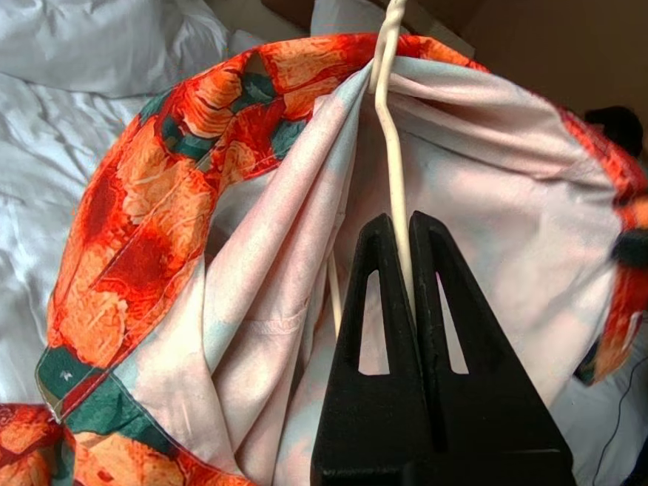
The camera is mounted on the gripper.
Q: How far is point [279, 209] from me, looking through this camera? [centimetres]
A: 16.6
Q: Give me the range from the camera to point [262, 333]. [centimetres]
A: 18.7
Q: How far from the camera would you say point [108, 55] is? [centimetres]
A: 83.5
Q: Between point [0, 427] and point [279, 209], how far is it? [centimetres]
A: 31.1
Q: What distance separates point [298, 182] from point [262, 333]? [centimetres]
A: 6.3
